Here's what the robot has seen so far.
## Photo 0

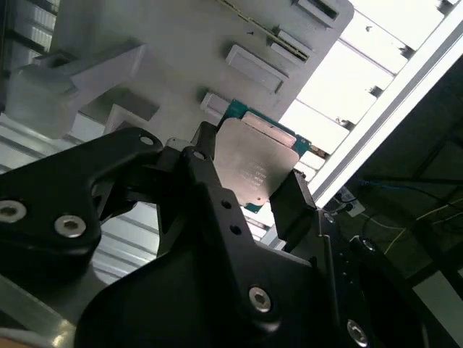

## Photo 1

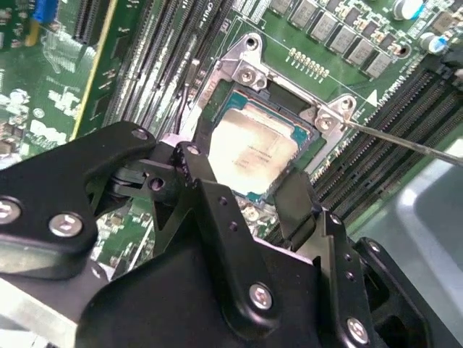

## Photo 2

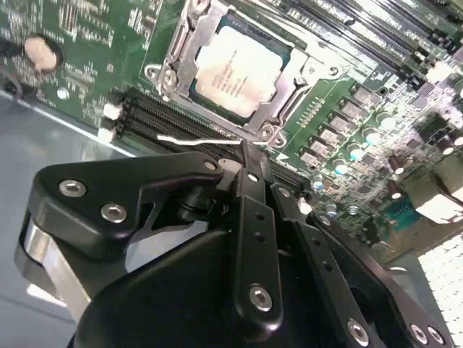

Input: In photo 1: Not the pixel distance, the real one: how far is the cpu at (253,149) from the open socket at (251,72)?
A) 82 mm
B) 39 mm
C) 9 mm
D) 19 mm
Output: B
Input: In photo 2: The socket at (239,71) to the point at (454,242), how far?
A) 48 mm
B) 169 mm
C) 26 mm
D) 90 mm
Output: B
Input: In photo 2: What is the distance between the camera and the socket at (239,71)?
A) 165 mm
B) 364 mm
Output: A
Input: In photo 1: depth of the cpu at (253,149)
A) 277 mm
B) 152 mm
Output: B
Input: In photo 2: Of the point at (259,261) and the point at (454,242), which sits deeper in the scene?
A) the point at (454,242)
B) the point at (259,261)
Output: A
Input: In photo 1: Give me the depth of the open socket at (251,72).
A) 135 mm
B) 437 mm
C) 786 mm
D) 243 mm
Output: A
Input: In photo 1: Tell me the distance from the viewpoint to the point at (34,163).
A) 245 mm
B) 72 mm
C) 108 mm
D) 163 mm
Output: B
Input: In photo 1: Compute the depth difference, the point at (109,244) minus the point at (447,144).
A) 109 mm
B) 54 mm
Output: B
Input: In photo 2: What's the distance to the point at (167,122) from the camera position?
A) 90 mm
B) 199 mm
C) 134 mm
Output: B
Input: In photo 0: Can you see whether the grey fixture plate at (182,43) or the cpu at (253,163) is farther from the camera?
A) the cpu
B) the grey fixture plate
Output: B
